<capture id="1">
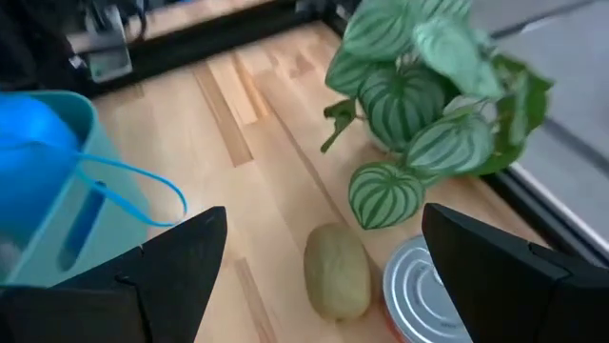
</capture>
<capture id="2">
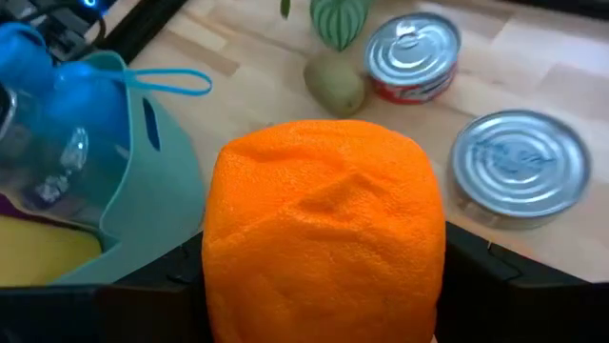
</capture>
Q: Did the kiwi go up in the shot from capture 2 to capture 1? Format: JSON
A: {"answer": "no"}
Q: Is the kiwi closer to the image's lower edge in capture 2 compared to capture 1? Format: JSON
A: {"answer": "no"}
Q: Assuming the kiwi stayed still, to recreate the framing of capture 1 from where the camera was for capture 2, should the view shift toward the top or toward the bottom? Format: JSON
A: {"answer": "toward the top"}
